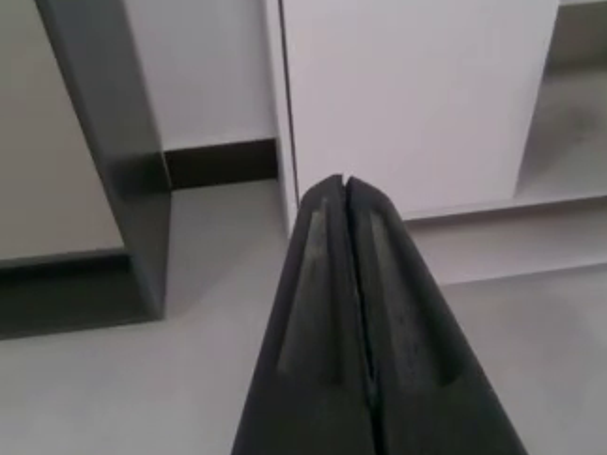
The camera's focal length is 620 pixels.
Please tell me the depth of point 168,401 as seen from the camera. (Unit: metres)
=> 0.725
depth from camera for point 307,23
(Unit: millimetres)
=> 543
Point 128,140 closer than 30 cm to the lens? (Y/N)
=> N
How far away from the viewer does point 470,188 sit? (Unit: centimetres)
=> 70.5
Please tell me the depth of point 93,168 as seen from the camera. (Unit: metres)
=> 0.621
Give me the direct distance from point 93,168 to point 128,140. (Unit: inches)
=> 4.7
